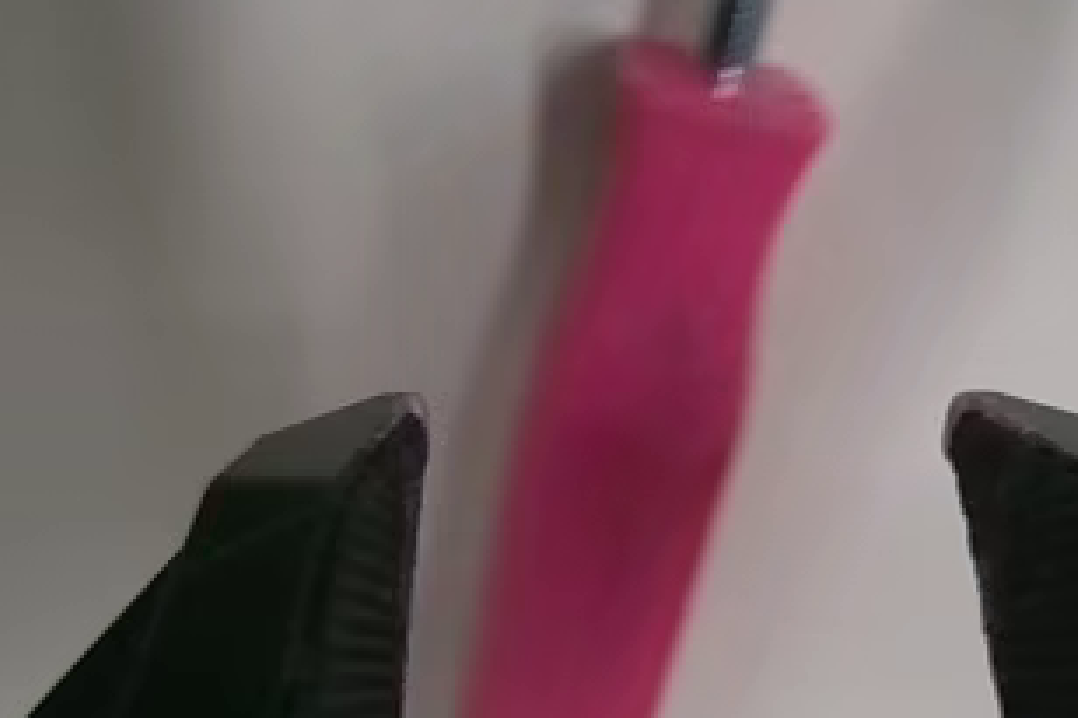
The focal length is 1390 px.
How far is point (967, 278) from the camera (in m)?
0.130
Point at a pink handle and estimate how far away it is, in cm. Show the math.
Pixel: (624, 443)
Edges: (518, 434), (720, 490)
Apparent size = sqrt((720 - 518)**2 + (490 - 434)**2) = 210 px
True size ~ 1.9 cm
Depth = focal length * true size / apparent size = 1390 * 1.9 / 210 = 12.6 cm
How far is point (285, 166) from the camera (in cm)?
12.3
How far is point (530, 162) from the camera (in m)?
0.124
